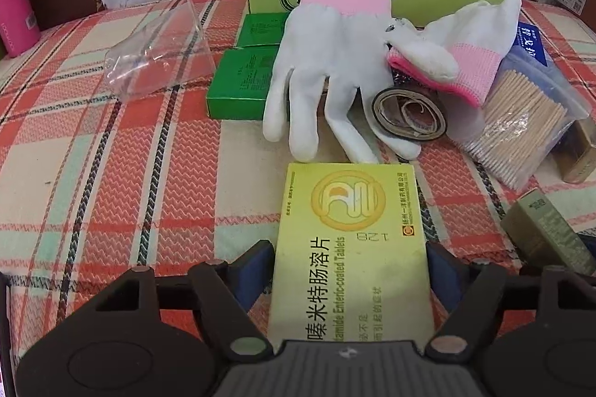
Question: Left or right: which way does the olive carton at [549, 239] travel to reach the tape roll in this shot?
Answer: left

Question: Given that the yellow medicine box at [347, 202] won't move, must the olive carton at [549, 239] go left or right to reach it?
Answer: left

Question: In terms of width, is the tape roll larger than 1.4 cm? Return a boolean.
Answer: True

Question: With respect to the yellow medicine box at [347, 202], does the tape roll appear down or up in the frame?
Answer: up

Question: In this photo, which way must the olive carton at [549, 239] travel vertically to reach the tape roll: up or down?
Answer: up

